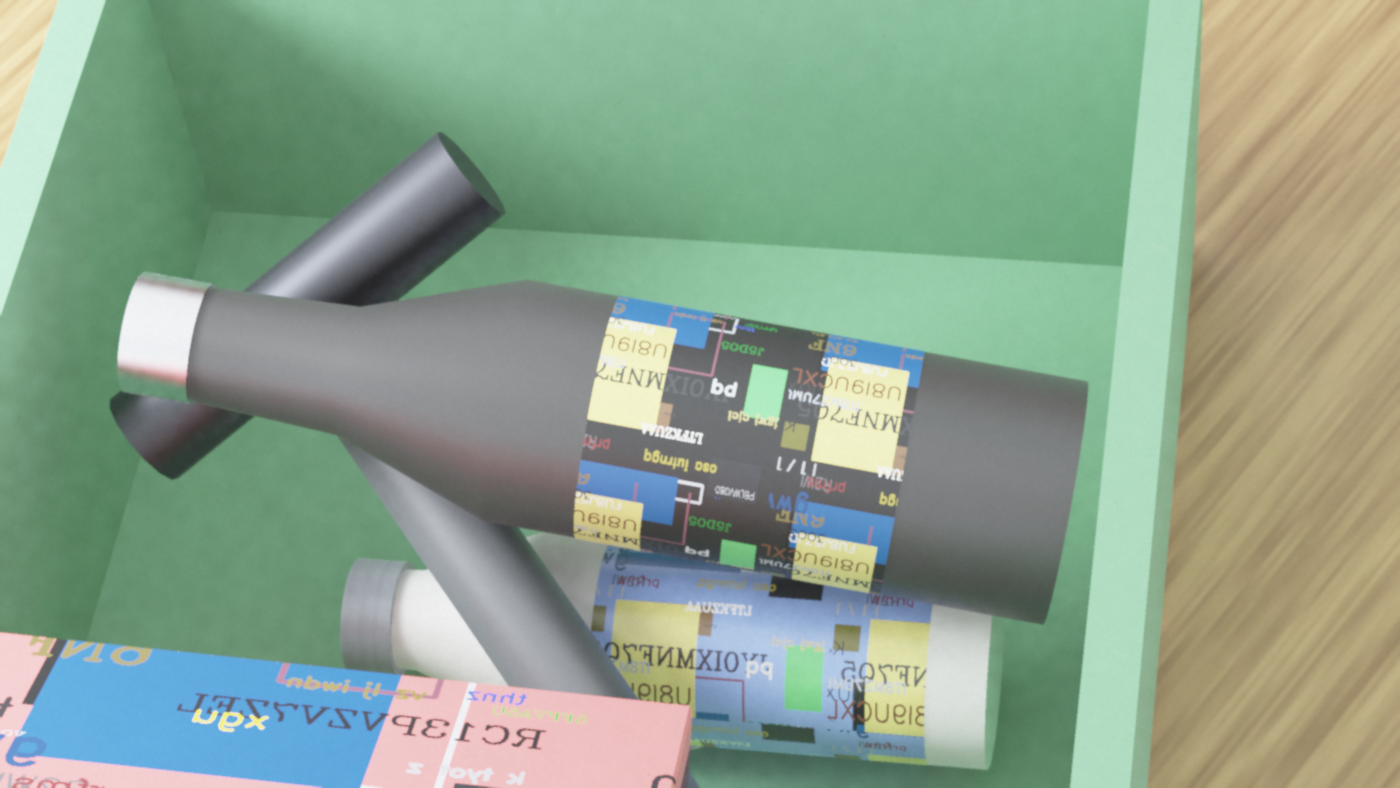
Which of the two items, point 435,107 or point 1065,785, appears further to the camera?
point 435,107

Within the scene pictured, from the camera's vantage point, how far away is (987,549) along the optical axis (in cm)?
83.1

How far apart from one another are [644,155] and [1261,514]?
19.9cm

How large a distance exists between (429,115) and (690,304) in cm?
9.1

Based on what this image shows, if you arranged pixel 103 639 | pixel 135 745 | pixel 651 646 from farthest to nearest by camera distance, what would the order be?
1. pixel 103 639
2. pixel 651 646
3. pixel 135 745

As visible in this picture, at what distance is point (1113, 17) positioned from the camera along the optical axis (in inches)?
36.35

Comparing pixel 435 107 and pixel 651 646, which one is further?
pixel 435 107

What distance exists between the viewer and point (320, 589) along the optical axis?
964mm

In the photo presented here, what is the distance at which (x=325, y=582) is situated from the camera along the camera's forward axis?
3.167 feet

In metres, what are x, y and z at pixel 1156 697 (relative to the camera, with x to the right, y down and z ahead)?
(0.119, 0.079, 0.925)

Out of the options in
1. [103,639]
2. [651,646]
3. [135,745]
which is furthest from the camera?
[103,639]

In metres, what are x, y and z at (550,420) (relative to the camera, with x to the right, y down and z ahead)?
(-0.035, 0.006, 0.834)

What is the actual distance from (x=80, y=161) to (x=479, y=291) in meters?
0.137

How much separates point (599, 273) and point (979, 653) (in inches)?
7.98

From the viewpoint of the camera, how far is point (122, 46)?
3.141ft

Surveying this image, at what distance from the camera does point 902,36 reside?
3.088ft

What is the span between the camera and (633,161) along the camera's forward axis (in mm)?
1000

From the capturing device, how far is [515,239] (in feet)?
3.384

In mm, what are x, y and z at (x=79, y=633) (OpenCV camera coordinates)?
(-167, 64, 955)

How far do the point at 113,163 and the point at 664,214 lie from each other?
0.161m

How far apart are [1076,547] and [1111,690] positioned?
166mm

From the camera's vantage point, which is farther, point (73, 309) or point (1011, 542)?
point (73, 309)

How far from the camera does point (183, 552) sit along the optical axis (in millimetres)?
976
